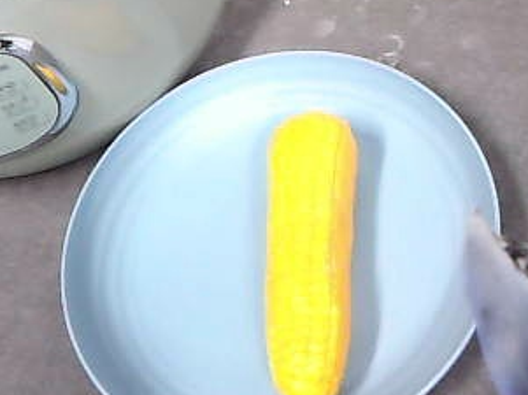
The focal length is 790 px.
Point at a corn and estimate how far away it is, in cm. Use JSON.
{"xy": [313, 148], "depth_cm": 35.4}
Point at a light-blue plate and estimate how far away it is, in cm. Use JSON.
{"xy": [165, 239], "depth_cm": 39.4}
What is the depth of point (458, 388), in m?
0.311
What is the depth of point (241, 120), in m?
0.421
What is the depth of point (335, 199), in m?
0.342
